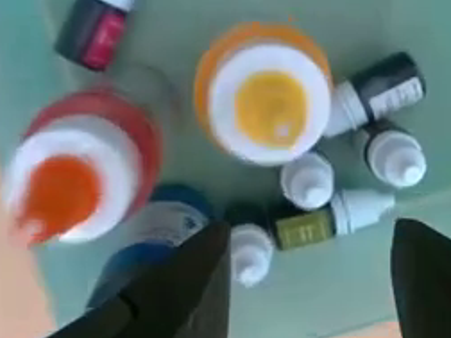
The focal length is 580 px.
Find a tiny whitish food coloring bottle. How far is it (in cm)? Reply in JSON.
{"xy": [380, 90], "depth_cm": 20.4}
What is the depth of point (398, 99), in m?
0.20
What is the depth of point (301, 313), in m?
0.24
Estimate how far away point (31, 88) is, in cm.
21.3
